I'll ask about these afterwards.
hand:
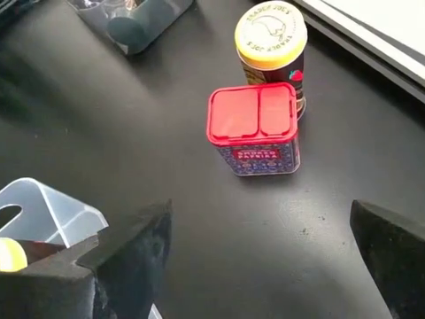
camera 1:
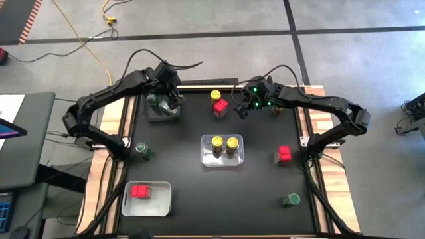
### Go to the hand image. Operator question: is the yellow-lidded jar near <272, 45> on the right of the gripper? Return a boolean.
true

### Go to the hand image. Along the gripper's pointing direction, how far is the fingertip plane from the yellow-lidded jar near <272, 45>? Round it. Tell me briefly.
0.11 m from the fingertips.

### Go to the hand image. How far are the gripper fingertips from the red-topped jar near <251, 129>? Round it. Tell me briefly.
0.10 m away.

